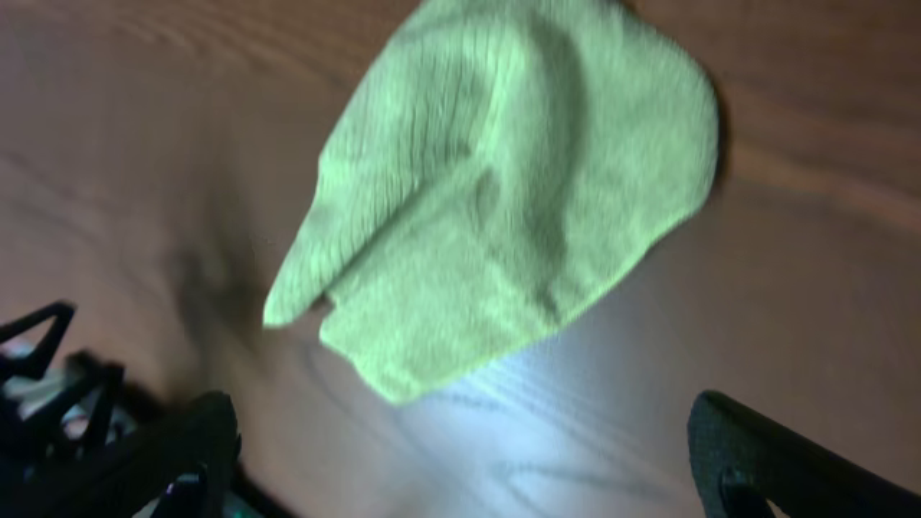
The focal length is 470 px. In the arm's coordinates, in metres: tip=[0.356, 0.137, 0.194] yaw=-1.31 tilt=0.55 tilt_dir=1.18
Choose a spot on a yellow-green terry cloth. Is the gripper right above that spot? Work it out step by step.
Yellow-green terry cloth: pixel (520, 156)
Where the gripper would land: (607, 286)
Offset right in the picture ~ -0.046 m
Offset up in the picture ~ 0.073 m
Picture right, in the arm's axes = (cos(yaw), sin(yaw)) = (cos(-1.31), sin(-1.31)) = (0.258, -0.966)
Picture up, in the arm's axes = (-sin(yaw), cos(yaw)) = (0.966, 0.258)
Move = offset right * picture right + offset up * picture up = -0.046 * (0.258, -0.966) + 0.073 * (0.966, 0.258) = (0.059, 0.063) m
New position = tip + move = (0.356, 0.137) + (0.059, 0.063) = (0.415, 0.200) m
Length of the move = sqrt(0.059**2 + 0.063**2) = 0.086 m
Lined up (within 0.02 m)? 0.086 >= 0.02, so no
